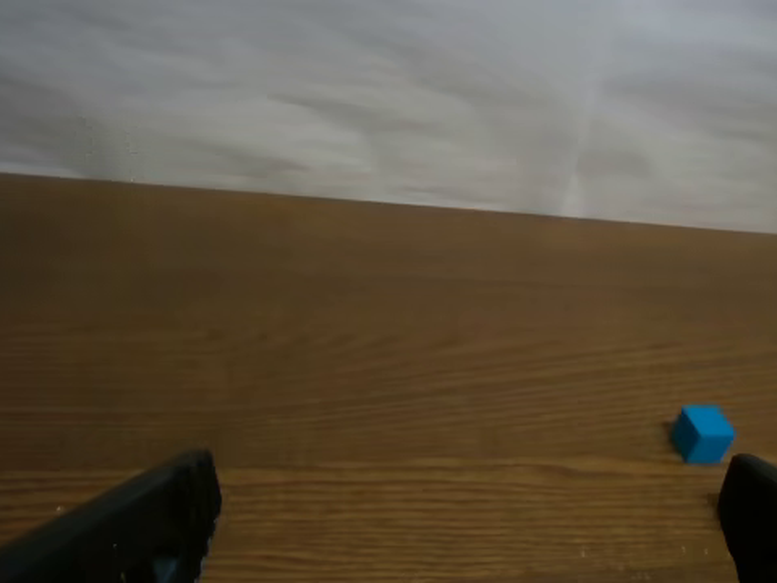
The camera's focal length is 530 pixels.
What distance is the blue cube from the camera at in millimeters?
approx. 339 mm
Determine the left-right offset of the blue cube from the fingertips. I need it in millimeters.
143 mm right
